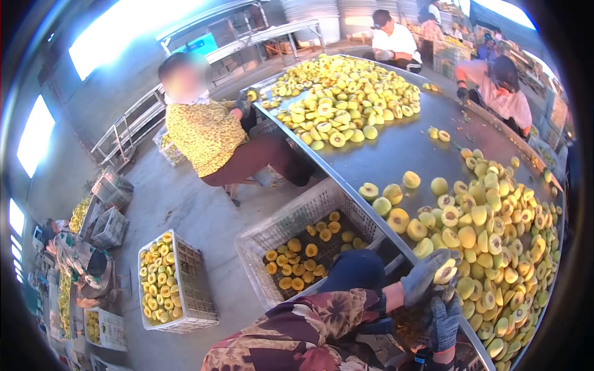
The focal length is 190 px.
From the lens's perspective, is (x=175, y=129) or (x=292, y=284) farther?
(x=292, y=284)

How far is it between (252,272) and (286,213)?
0.284m

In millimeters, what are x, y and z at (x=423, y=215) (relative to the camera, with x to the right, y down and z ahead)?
(385, 83, 448)

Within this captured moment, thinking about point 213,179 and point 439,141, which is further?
point 213,179

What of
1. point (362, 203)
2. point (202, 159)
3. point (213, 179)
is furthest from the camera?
point (213, 179)

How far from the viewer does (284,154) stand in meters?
0.888

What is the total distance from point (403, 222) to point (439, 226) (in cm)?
13.2

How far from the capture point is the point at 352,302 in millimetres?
307

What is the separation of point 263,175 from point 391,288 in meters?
1.112

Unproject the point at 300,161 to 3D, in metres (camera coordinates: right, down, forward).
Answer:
(0.049, -0.126, 0.927)

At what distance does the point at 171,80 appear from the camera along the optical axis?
0.627 m

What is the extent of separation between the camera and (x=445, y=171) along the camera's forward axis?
1.791 feet

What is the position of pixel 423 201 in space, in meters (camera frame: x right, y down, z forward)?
(0.430, 0.048, 0.506)

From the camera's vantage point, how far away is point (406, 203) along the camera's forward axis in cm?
52.0

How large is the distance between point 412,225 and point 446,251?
171mm

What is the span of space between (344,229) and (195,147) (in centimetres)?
82.5

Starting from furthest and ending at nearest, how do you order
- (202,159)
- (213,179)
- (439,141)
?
(213,179) > (202,159) > (439,141)

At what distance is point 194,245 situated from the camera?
3.649 feet

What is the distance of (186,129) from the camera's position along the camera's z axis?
70.9 centimetres

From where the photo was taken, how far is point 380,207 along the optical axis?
491 millimetres

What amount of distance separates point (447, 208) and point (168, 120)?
1.112 m

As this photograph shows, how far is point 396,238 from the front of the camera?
0.413 m

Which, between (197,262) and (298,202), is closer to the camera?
(298,202)
